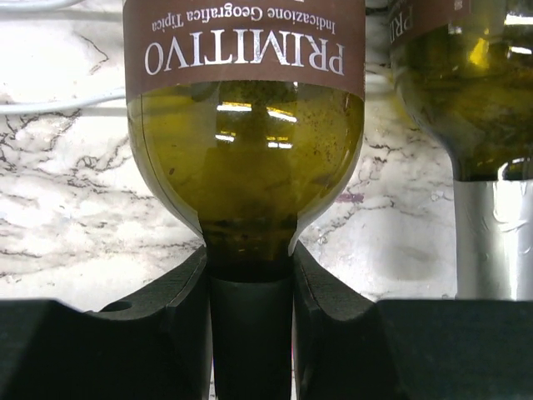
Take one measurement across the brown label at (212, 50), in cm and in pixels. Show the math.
True span ≈ 7.1 cm
Edges: (125, 50), (364, 50)
Apparent span = 364 − 125 = 239 px
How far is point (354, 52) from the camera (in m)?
0.095
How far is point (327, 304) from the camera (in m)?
0.075
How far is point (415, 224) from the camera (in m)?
0.174
